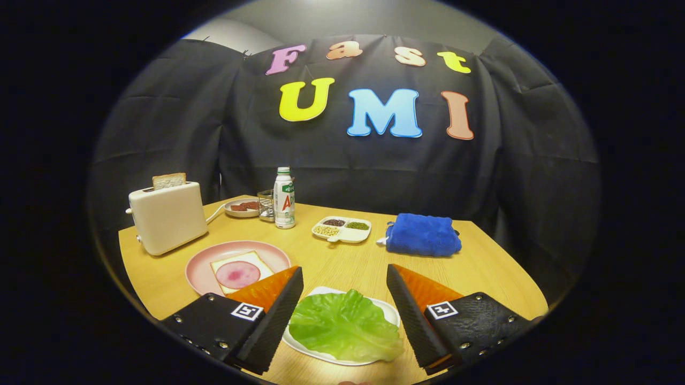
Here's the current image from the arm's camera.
Prompt: how far behind the bread located at x=257, y=262, depth-wise, is the white bottle located at x=283, y=197? Report lengths in cm. A rough figure will do.
Response: How much farther the white bottle located at x=283, y=197 is than the bread located at x=257, y=262 from the camera: 23 cm.

Prompt: Distance of the folded blue towel located at x=423, y=234 from the lens? Report lengths in cm. A rough figure will do.
Response: Relative to the camera, the folded blue towel located at x=423, y=234 sits at a depth of 39 cm.

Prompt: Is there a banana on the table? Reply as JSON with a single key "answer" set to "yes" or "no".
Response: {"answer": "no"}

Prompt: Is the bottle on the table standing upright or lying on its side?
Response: The bottle is standing upright.

Prompt: Based on this photo, what's the distance between the bread located at x=257, y=262 and the square black-and-white marker located at x=246, y=310? Report lengths in cm. A rough figure will do.
Response: The bread located at x=257, y=262 and the square black-and-white marker located at x=246, y=310 sit about 26 cm from each other.

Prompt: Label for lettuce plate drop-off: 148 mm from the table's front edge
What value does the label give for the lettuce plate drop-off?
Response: The label gives 148 mm from the table's front edge.

Prompt: Which one is less deep in the scene, the square black-and-white marker located at x=246, y=310 or the table located at x=482, y=256?
Response: For the square black-and-white marker located at x=246, y=310 versus the table located at x=482, y=256, closer to the camera is the square black-and-white marker.

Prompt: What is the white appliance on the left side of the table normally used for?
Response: It is normally used for toasting slices of bread.

